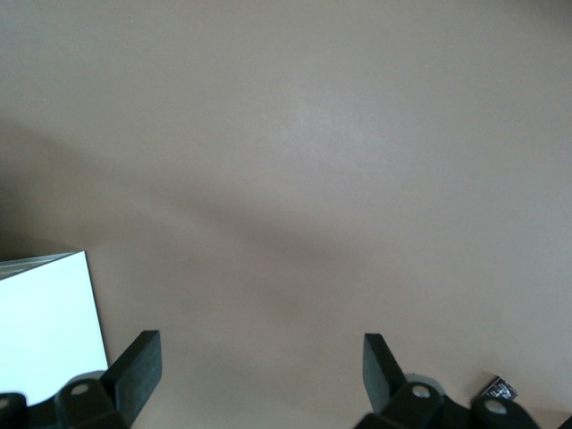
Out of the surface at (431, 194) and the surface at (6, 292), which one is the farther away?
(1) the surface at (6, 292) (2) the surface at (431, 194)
(2) the surface at (431, 194)
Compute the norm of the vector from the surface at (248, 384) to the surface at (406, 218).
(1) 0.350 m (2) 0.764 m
(1) 0.350 m
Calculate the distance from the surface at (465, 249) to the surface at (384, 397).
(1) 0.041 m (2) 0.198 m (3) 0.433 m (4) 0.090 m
(3) 0.433 m
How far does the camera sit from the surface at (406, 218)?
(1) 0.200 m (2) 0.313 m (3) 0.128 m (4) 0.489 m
(4) 0.489 m
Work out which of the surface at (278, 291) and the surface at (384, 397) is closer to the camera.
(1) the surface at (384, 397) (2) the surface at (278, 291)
(1) the surface at (384, 397)
